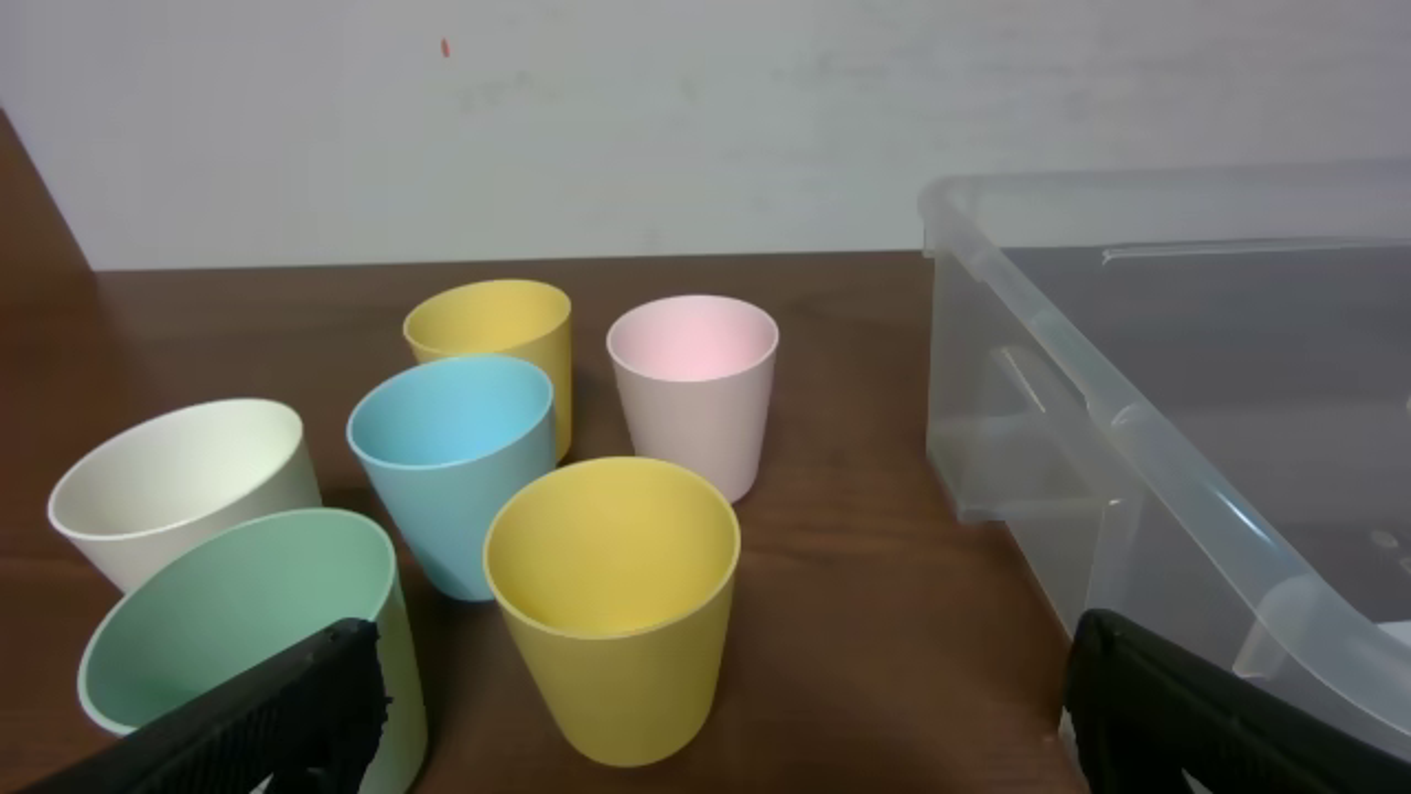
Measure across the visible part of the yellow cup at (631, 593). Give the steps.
Physical size: about 9.9 cm
Edges: (576, 467), (694, 735)
Apparent size = sqrt((694 - 576)^2 + (735 - 467)^2) = 293 px
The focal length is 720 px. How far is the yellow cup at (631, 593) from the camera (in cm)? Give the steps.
Depth = focal length * physical size / apparent size = 720 * 9.9 / 293 = 24.3 cm
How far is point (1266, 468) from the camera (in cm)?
35.8
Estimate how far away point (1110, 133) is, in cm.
53.8
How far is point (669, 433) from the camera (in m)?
0.316
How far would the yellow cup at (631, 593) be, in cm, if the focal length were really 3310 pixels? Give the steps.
Depth = focal length * physical size / apparent size = 3310 * 9.9 / 293 = 111.8 cm
